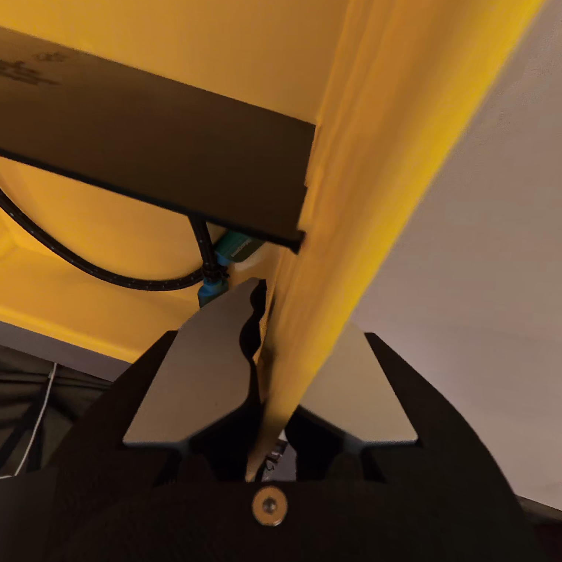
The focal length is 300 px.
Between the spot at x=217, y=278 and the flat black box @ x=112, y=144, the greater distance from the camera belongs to the spot at x=217, y=278.
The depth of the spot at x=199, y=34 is 103 mm.
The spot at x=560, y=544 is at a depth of 2020 mm.
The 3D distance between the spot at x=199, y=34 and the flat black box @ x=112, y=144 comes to 59 mm.
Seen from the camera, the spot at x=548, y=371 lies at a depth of 177 mm.
